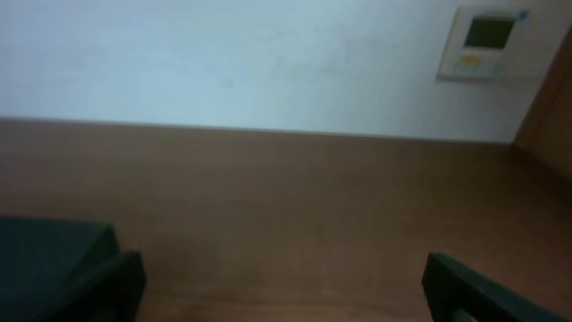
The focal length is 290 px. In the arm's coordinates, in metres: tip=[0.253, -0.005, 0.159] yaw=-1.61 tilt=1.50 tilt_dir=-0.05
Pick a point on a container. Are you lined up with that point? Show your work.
Container: at (45, 250)
Spot straight below the gripper: below the image
Error right in the image ≈ -0.164 m
Error up in the image ≈ 0.082 m
Image right, in the arm's axes = (cos(yaw), sin(yaw)) = (cos(-1.61), sin(-1.61)) = (-0.039, -0.999)
Image up, in the arm's axes = (-sin(yaw), cos(yaw)) = (0.999, -0.039)
Move = error right · image right + error up · image up = -0.164 · (-0.039, -0.999) + 0.082 · (0.999, -0.039) = (0.088, 0.161) m
Target = tip + move = (0.253, -0.005) + (0.088, 0.161) = (0.341, 0.156) m
Length of the move = √(0.088² + 0.161²) = 0.183 m
Lined up (within 0.02 m)? 0.183 ≥ 0.02, so no
